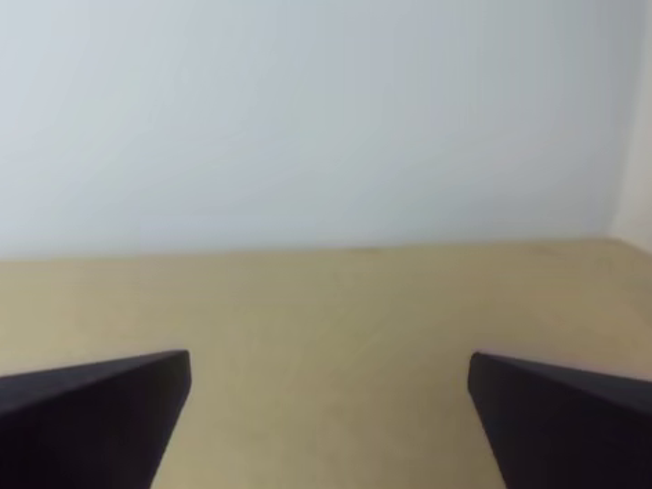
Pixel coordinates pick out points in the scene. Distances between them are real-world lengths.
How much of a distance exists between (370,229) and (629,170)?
0.80m

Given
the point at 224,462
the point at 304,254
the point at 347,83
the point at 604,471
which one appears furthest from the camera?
the point at 347,83

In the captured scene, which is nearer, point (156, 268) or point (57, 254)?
point (156, 268)

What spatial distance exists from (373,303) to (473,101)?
544 mm

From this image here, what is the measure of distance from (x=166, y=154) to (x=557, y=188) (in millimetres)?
844

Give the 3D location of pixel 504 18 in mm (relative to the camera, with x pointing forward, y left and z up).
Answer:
(818, -352, 445)

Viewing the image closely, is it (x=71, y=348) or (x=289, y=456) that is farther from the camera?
(x=71, y=348)

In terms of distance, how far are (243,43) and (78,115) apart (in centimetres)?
27.7

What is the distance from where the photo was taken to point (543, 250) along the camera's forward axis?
2.416 feet

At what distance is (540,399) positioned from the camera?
0.251ft

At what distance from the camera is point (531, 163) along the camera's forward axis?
95.7cm

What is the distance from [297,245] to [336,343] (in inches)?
16.91

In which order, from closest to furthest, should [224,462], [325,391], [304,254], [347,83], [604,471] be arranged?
[604,471] < [224,462] < [325,391] < [304,254] < [347,83]

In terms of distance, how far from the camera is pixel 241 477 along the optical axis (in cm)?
24.5

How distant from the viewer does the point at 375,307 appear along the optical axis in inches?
19.09

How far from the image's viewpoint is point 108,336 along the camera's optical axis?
1.227ft

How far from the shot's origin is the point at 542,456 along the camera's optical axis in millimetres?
75

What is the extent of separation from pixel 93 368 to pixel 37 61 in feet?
2.30

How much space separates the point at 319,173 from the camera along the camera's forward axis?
796 mm

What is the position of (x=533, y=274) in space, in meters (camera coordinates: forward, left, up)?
(0.628, -0.293, -0.042)

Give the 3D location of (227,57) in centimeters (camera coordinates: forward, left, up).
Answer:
(68.1, 15.1, 28.7)

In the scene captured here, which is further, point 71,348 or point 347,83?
point 347,83

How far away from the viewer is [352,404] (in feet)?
1.07
